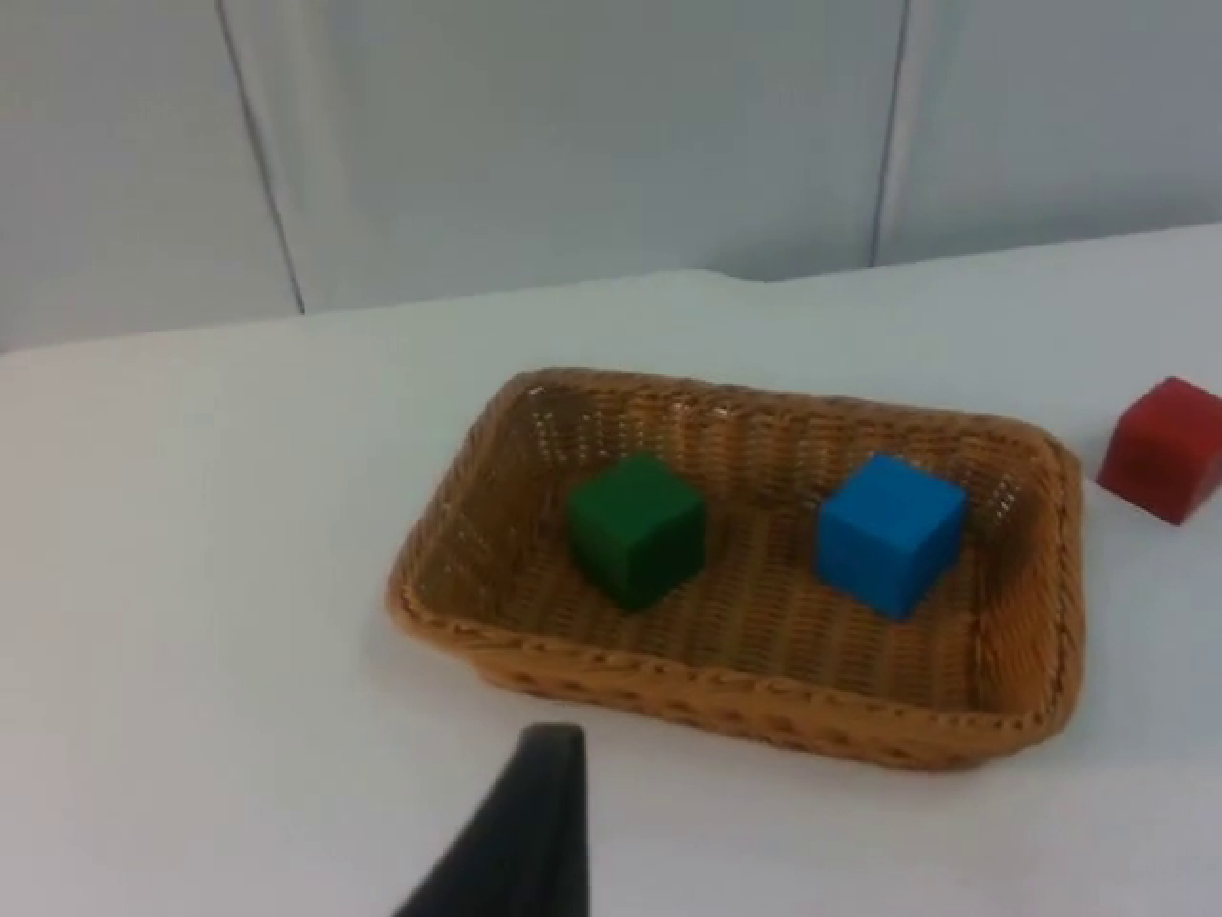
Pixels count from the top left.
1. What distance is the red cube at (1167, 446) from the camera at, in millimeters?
~589 mm
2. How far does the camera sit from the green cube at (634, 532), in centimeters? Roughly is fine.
~54 cm
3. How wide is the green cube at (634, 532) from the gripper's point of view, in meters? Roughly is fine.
~0.07 m
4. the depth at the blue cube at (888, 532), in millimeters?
~528 mm
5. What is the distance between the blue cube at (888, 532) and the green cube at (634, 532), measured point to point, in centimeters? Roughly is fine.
~11 cm
